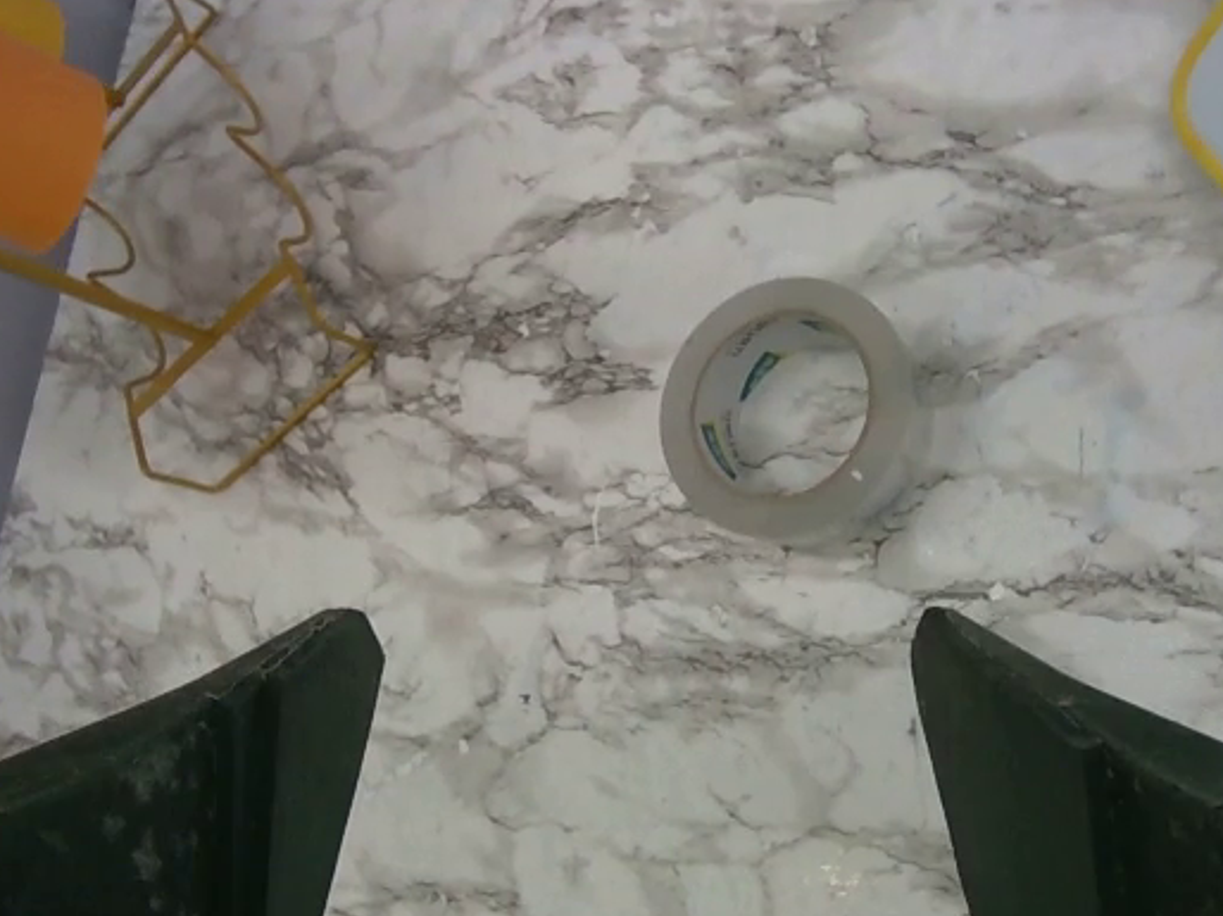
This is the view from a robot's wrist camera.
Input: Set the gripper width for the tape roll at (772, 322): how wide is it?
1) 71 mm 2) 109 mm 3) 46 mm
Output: 2)
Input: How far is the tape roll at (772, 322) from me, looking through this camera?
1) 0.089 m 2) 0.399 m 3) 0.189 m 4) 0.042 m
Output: 2)
